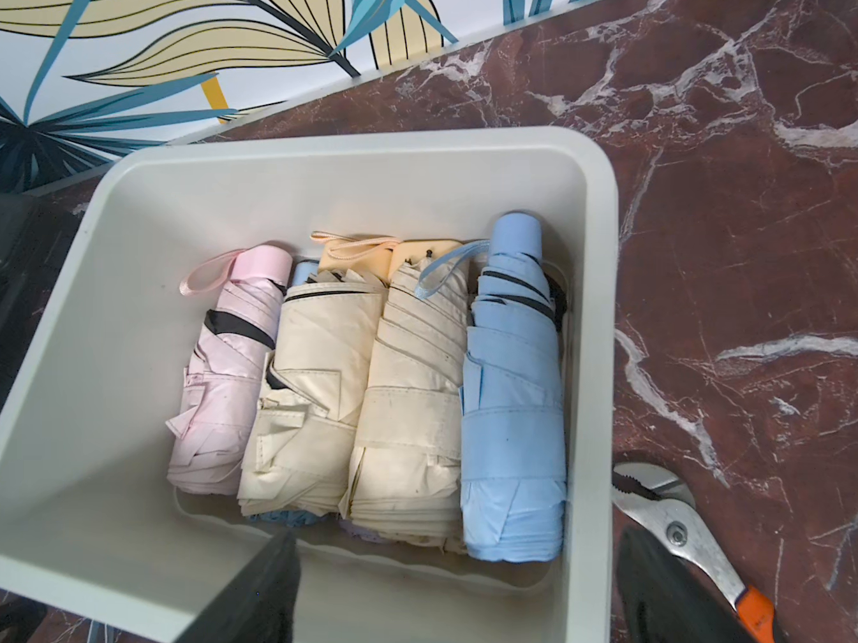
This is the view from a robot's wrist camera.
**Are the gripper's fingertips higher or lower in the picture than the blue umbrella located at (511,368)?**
In the picture, the gripper's fingertips appear lower than the blue umbrella located at (511,368).

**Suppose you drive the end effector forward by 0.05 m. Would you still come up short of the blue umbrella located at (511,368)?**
yes

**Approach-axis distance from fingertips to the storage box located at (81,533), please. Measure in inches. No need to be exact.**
Approx. 3 in.

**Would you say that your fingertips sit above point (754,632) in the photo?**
Yes.

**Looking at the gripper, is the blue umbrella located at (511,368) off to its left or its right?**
That's right.

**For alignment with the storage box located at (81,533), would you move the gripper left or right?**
Left, as far as I can tell.

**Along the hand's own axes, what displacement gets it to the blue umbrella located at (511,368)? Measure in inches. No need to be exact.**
Shift 1 in to the right, 1 in down and 4 in forward.

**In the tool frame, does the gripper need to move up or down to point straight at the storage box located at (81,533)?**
In the end effector's frame, the vertical direction toward the storage box located at (81,533) is down.

